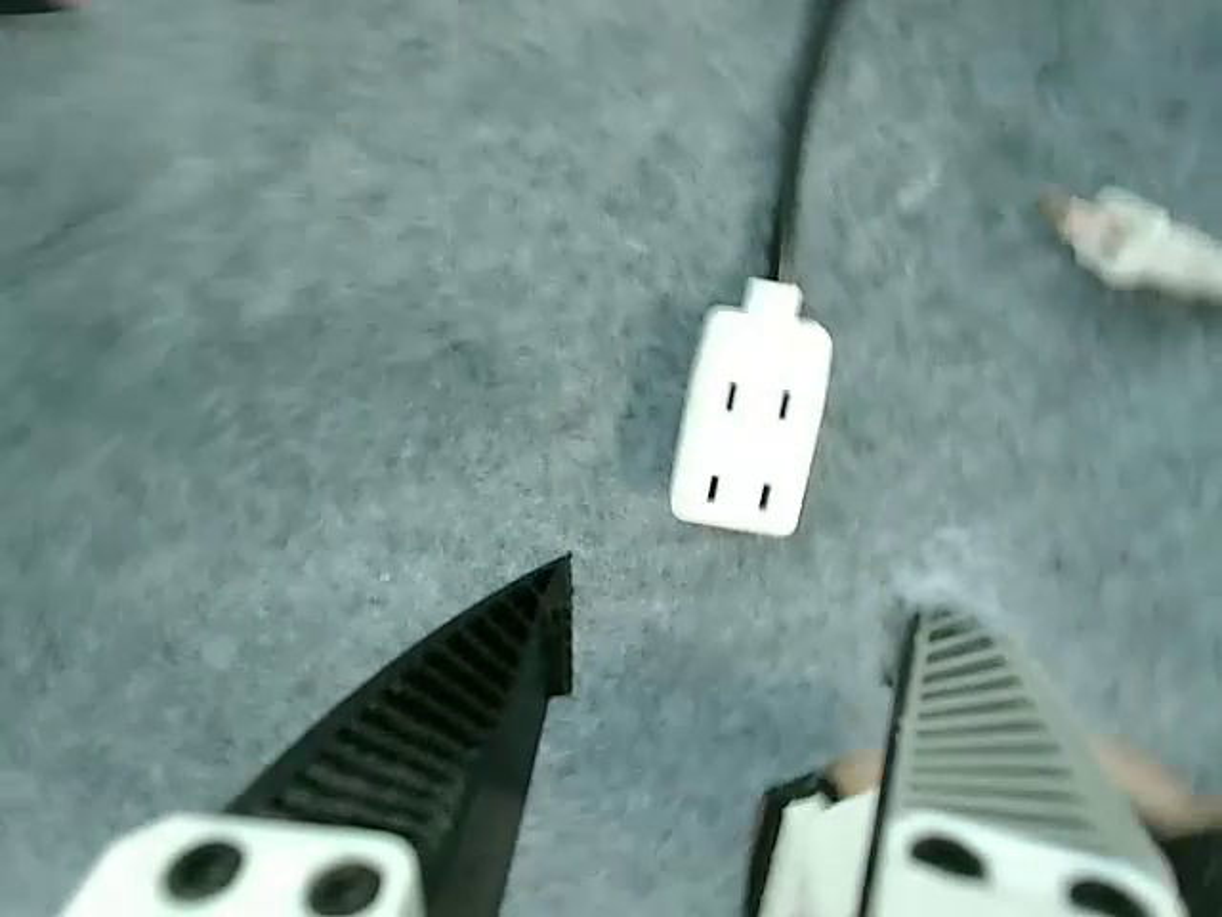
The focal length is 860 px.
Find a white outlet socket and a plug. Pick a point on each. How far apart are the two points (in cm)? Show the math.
White outlet socket: pixel (751, 423), depth ≈ 19.1 cm
Plug: pixel (1146, 249), depth ≈ 18.0 cm
Difference across the image ≈ 8.8 cm
Depth difference = 19.1 − 18.0 = 1.1 cm
Straight-line distance = √(difference across the image² + depth difference²) = √(8.8² + 1.1²) = 8.9 cm
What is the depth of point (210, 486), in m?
0.231
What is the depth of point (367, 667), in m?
0.242
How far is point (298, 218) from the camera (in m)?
0.208
